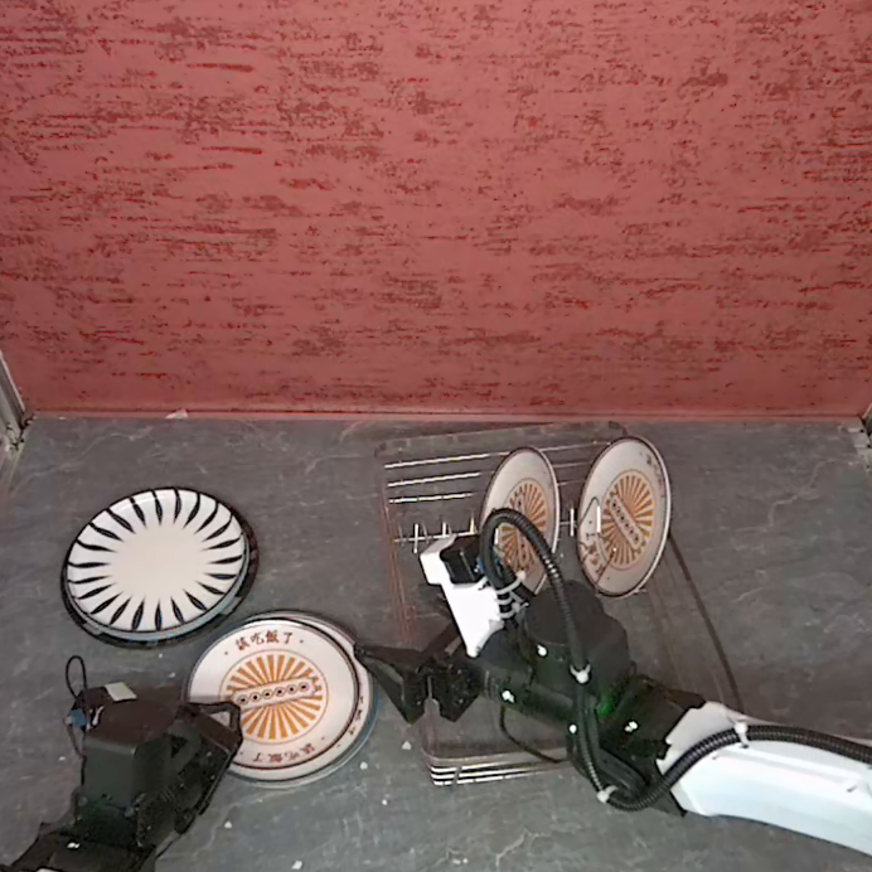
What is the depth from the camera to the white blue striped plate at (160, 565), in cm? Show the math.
Opposite edges: (62, 565), (258, 565)
Real size ≈ 22.7 cm
Size in pixels = 258 − 62 = 196 px
Focal length ≈ 910 px
Depth = focal length × real size ÷ size in pixels = 910 × 22.7 ÷ 196 = 105.4 cm
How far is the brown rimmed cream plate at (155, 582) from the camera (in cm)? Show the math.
Opposite edges: (57, 582), (253, 582)
Real size ≈ 22.3 cm
Size in pixels = 253 − 57 = 196 px
Depth = focal length × real size ÷ size in pixels = 910 × 22.3 ÷ 196 = 103.5 cm
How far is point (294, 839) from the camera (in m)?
0.883
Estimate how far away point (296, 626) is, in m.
0.999
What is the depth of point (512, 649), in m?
0.729
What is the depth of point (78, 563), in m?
1.053
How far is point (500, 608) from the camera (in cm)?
72.1
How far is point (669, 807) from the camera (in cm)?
63.6
